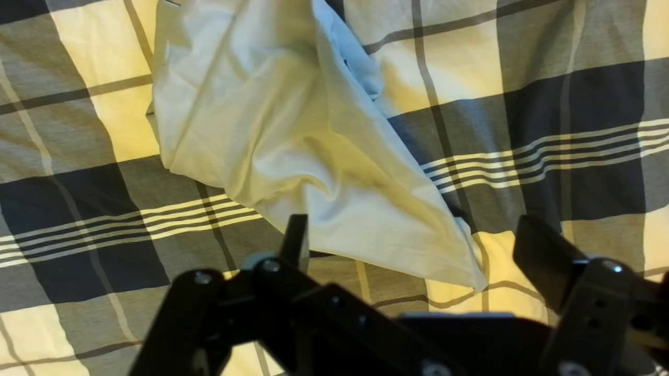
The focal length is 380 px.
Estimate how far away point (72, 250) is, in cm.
45.7
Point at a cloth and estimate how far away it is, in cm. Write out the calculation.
Position in the image: (275, 131)
Opposite edges: (277, 227), (370, 58)
Size in pixels = sqrt((370 - 277)**2 + (227 - 58)**2) = 193 px
Real size ~ 19.0 cm
Depth = focal length * real size / size in pixels = 380 * 19.0 / 193 = 37.4 cm
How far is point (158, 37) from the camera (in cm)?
35.3
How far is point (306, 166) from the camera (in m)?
0.37
